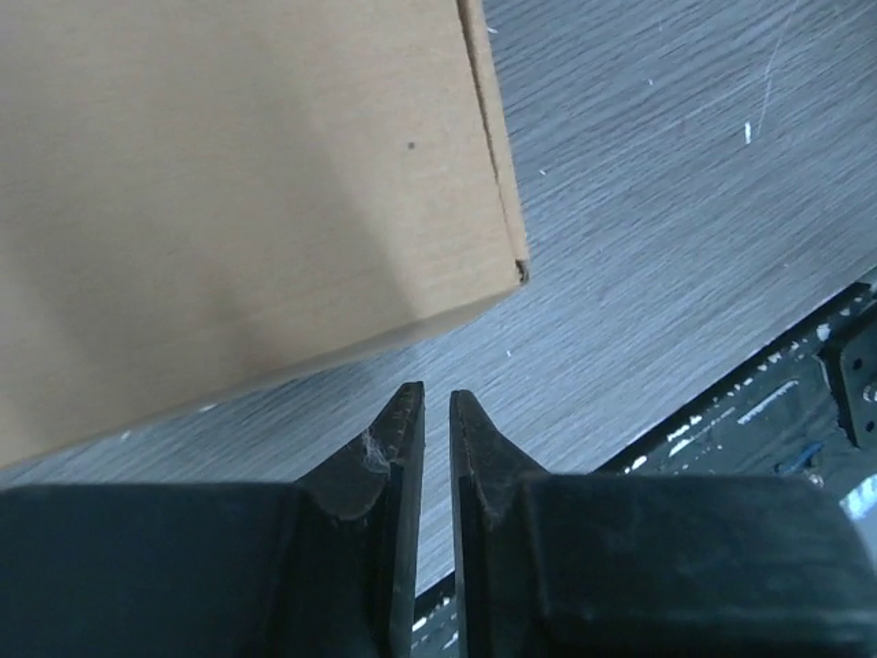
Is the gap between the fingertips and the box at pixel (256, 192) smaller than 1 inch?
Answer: No
